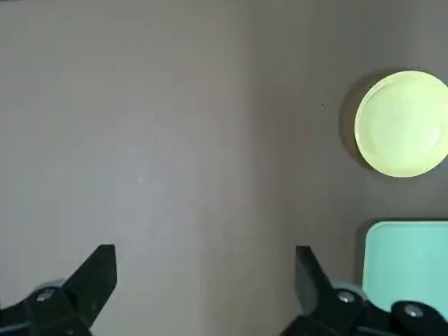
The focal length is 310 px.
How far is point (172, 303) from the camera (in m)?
0.579
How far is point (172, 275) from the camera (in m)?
0.572
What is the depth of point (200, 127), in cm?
54.0
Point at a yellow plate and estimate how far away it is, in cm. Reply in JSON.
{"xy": [406, 122], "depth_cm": 54.3}
